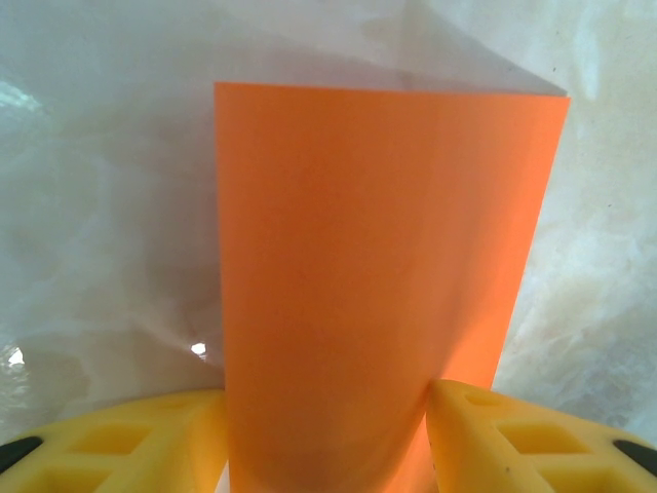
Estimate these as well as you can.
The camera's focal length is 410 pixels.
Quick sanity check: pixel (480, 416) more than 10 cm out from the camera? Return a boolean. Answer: false
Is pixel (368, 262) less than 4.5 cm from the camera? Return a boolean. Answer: false
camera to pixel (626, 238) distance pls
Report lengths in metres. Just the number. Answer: 0.121
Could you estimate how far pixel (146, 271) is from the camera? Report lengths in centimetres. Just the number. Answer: 7.1
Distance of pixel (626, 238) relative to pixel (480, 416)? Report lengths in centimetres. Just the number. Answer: 8.8
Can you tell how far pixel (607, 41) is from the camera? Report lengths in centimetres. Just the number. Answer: 9.0
